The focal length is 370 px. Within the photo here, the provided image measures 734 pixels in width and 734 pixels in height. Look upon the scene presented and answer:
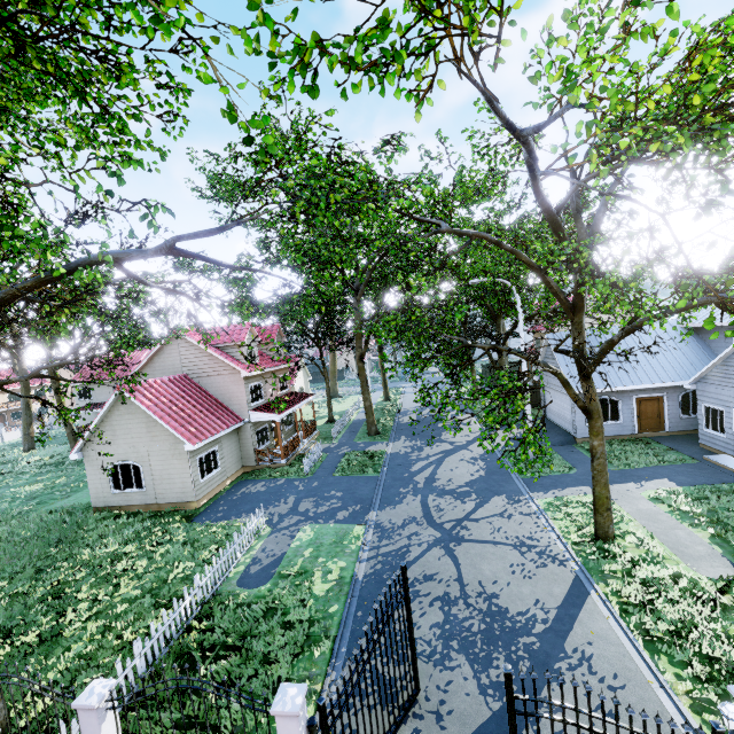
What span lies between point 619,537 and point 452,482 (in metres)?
7.54

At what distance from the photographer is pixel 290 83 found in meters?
3.97

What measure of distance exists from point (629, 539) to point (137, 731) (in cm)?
1439

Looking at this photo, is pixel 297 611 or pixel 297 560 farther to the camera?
pixel 297 560

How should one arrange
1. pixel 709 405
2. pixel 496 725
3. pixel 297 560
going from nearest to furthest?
pixel 496 725 < pixel 297 560 < pixel 709 405

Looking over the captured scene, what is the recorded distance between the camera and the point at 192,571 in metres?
13.3

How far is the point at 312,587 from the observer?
460 inches

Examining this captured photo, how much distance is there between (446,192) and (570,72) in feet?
49.0

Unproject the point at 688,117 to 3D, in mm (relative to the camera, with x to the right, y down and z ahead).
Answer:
(4297, -3332, 4902)

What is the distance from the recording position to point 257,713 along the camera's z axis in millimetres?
7910

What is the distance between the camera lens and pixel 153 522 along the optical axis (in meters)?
16.9

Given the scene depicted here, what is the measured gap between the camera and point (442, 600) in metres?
10.6

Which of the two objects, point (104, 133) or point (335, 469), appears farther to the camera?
point (335, 469)

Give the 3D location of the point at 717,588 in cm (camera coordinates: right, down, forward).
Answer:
(929, 589, 973)

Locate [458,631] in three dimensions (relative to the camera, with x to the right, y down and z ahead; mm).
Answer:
(2339, 6781, 9414)

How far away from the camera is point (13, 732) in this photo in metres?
7.71

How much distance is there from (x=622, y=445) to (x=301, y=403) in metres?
20.2

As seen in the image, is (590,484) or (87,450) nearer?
(590,484)

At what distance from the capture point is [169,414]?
18.8 m

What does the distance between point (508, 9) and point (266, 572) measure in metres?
15.2

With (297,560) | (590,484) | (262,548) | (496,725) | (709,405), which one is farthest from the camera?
(709,405)

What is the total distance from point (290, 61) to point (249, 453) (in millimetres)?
22483

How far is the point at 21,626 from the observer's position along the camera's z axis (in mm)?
10945
